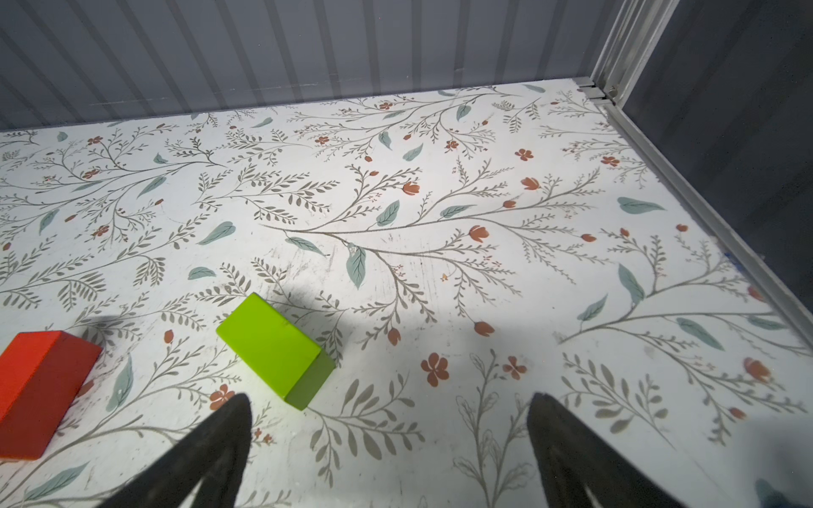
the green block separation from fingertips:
83 millimeters.
